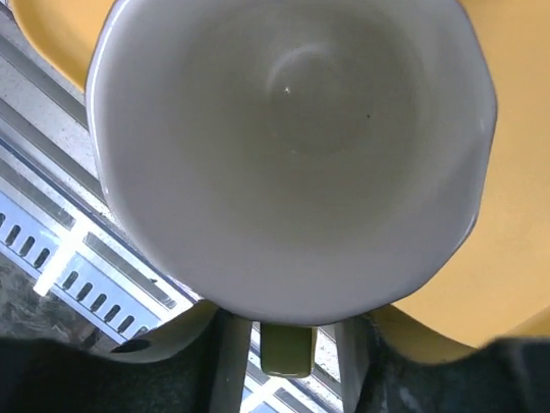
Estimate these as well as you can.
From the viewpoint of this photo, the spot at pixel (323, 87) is 9.0 cm away.
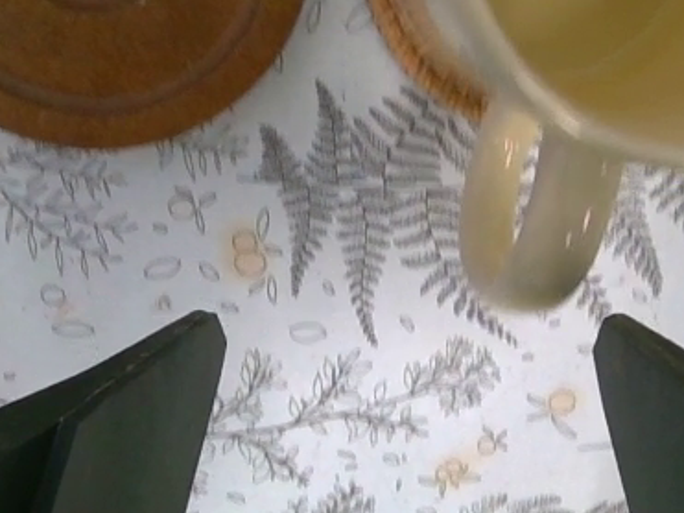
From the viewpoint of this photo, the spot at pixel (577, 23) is 18.4 cm away.
